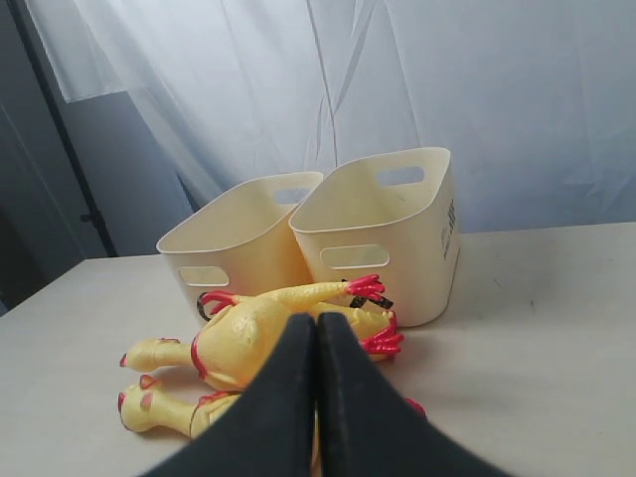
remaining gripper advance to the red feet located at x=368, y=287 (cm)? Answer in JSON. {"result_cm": 30.0}
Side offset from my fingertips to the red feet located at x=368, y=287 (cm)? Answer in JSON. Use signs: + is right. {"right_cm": 5.0}
